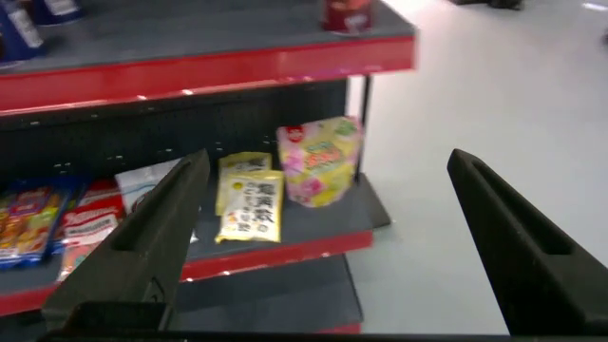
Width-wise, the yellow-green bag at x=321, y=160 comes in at 162 millimeters.
